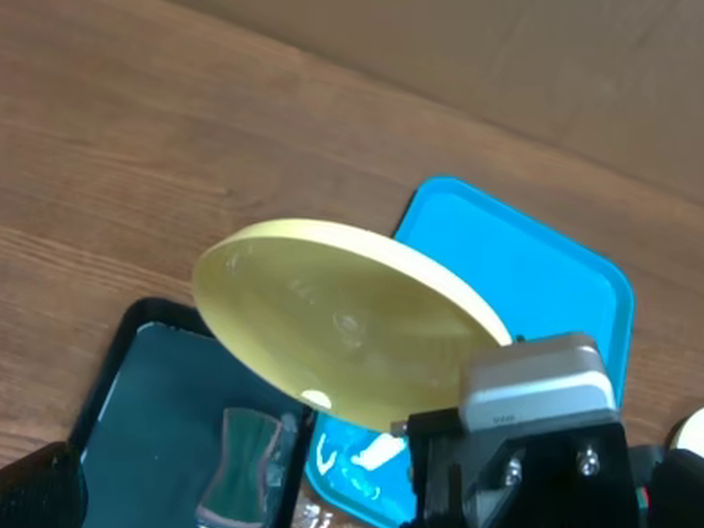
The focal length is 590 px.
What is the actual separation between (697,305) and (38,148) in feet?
2.661

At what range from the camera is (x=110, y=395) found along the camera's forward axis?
50.7cm

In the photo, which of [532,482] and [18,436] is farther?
[18,436]

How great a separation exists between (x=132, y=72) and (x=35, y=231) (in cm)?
22.7

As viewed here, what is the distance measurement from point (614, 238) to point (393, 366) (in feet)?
1.826

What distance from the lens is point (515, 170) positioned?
0.780 m

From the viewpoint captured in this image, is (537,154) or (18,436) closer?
(18,436)

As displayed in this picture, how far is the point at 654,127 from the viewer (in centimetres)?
76.4

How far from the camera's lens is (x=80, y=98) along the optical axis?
2.106 ft

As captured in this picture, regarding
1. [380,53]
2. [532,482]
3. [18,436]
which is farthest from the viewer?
[380,53]

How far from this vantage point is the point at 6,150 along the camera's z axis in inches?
23.17

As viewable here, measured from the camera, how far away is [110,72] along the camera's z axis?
0.668 metres

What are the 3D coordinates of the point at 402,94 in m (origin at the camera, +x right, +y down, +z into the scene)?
(0.068, -0.227, 0.786)

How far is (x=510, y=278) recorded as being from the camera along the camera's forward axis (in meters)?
0.687

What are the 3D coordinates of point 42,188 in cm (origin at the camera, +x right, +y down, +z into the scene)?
(-30.3, -7.4, 58.0)

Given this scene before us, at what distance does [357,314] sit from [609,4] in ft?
1.777

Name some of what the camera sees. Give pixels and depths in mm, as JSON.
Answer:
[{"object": "dark sponge", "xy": [242, 465], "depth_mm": 510}, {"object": "small black tray", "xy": [134, 391], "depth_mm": 514}]

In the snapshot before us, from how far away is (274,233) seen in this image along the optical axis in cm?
25.8
